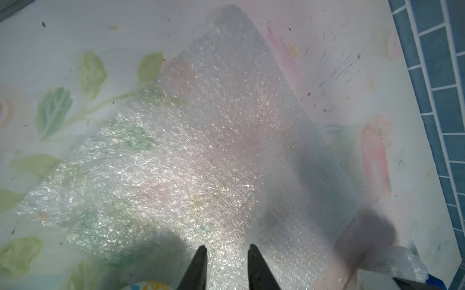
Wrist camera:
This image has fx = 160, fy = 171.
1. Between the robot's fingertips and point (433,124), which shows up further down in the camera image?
the robot's fingertips
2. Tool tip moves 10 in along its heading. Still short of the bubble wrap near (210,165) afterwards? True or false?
false
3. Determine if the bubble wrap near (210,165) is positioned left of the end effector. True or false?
true
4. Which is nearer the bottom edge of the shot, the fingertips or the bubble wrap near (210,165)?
the fingertips
